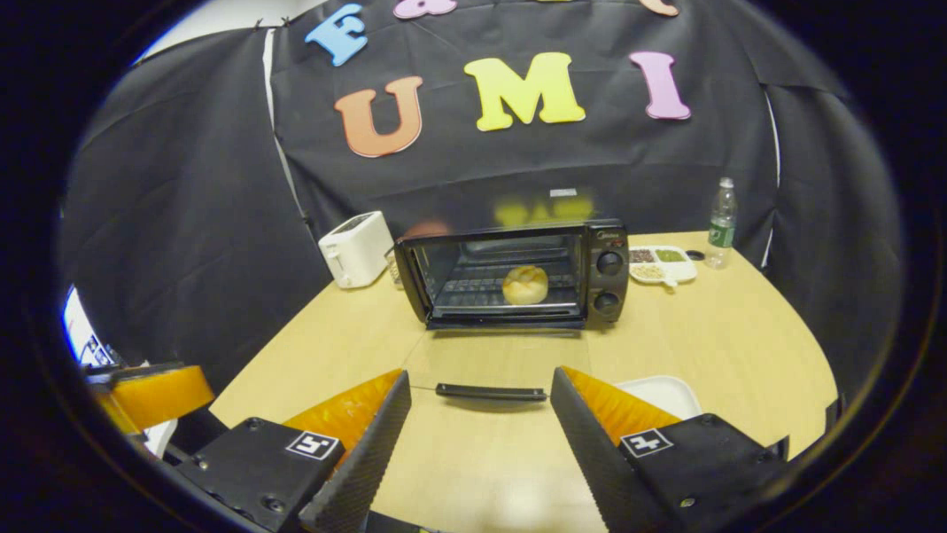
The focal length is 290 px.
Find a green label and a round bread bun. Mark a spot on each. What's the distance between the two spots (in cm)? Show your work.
Green label: at (717, 232), depth ≈ 44.5 cm
Round bread bun: at (528, 281), depth ≈ 45.9 cm
Gap across the image ≈ 44.9 cm
Depth gap = 45.9 - 44.5 = 1.4 cm
Distance = √(gap across the image² + depth gap²) = √(44.9² + 1.4²) = 44.9 cm
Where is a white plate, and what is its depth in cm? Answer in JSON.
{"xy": [665, 392], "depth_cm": 27.6}
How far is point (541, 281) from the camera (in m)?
0.462
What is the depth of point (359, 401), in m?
0.106
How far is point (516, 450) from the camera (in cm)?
26.4
